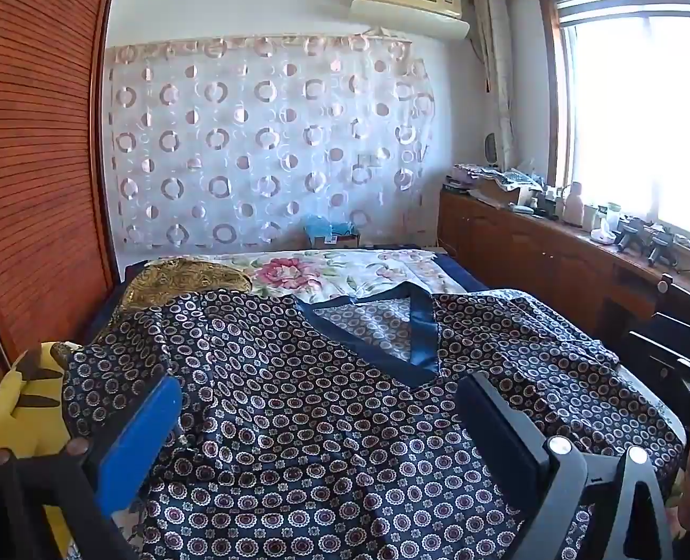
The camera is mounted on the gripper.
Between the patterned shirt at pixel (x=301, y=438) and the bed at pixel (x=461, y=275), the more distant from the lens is the bed.
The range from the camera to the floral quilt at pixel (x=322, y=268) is 1.38 meters.
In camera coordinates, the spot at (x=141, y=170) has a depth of 1.74 meters.
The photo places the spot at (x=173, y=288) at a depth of 0.43 meters.
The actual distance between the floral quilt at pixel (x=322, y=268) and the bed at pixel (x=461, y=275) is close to 0.62 meters.
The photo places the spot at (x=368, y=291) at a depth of 1.21 meters.
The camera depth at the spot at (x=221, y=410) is 0.25 meters.
